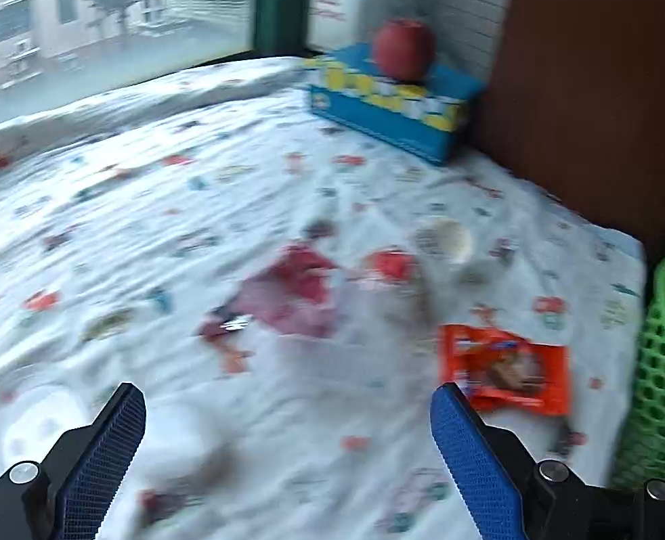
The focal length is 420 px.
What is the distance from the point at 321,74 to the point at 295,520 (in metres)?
0.52

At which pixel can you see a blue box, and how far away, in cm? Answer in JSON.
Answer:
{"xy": [395, 109], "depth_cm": 49.3}

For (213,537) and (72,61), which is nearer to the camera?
(213,537)

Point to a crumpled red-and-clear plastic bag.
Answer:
[293, 291]

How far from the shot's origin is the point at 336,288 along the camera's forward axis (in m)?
0.33

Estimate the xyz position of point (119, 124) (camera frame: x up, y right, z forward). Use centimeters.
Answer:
(21.3, -29.9, 51.4)

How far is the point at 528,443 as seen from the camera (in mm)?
257

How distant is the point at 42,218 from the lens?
35.9 cm

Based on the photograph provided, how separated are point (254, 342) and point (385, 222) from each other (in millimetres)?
189

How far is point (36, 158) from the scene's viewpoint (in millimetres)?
436

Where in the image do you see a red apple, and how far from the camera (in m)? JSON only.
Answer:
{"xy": [405, 48], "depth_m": 0.458}

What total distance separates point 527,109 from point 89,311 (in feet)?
1.75

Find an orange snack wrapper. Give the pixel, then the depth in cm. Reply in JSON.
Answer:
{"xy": [506, 369], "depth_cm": 27.9}

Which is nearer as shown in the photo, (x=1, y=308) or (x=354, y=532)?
(x=354, y=532)

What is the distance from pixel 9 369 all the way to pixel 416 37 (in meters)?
0.55

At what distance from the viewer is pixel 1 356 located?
0.817 feet

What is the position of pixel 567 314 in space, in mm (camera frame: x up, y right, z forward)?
(-40, 224, 350)

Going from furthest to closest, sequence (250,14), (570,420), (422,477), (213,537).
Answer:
(250,14)
(570,420)
(422,477)
(213,537)

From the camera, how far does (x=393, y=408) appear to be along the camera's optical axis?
0.28 meters

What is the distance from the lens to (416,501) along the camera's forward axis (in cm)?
22.9

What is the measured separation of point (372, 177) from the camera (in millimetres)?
476

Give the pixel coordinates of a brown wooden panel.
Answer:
[625,41]
